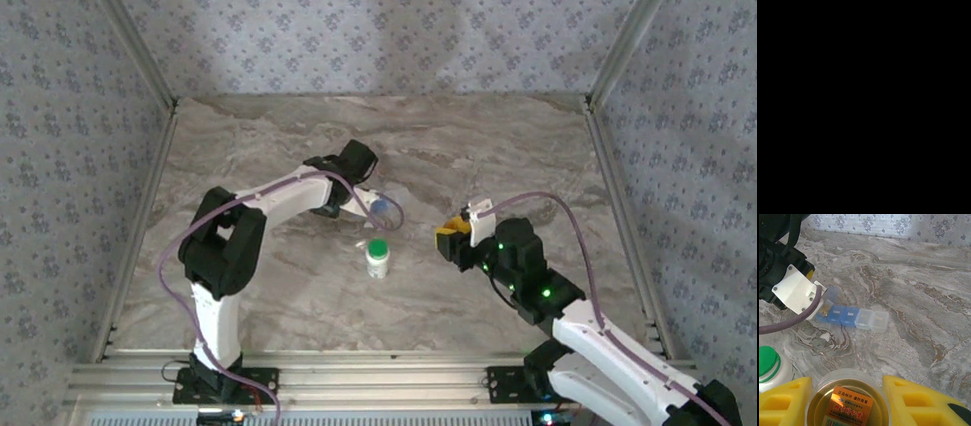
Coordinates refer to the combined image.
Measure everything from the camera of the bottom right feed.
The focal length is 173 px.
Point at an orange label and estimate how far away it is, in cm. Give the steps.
Position in the image: (846, 406)
Endpoints: (828, 404), (868, 417)
Apparent size = √((868 − 828)² + (417 − 404)²) = 42 px
Actual size ≈ 1.8 cm
Distance = focal length × actual size ÷ apparent size = 173 × 1.8 ÷ 42 = 7.4 cm
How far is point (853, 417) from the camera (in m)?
0.075
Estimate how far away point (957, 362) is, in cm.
25.9
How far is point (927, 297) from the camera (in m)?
0.359
